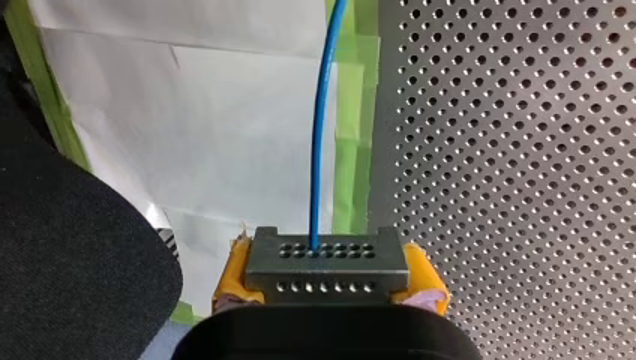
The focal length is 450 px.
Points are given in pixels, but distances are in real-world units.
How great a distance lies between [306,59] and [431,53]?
0.124 meters

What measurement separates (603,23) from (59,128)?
65.3 cm

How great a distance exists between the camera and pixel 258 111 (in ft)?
1.697

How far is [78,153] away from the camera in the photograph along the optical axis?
0.650m

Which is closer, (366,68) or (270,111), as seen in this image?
(366,68)

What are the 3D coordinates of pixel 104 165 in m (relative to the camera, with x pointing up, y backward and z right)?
(0.039, -0.651, -0.310)

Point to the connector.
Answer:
[327, 266]

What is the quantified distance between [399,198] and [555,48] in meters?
0.210

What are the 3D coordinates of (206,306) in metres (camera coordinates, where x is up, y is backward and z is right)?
(-0.187, -0.741, -0.186)

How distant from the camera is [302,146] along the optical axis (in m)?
0.520

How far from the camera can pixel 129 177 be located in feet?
2.150

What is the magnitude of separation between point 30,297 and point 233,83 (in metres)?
0.346

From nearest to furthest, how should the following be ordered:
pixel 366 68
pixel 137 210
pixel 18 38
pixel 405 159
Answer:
pixel 366 68, pixel 405 159, pixel 18 38, pixel 137 210

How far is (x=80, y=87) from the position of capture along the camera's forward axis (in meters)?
0.584

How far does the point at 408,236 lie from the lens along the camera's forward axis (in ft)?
1.743

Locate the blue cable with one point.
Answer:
(318, 113)

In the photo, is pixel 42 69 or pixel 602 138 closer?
pixel 602 138

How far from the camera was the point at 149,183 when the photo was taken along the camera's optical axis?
655 mm

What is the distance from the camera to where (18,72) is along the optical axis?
610 mm
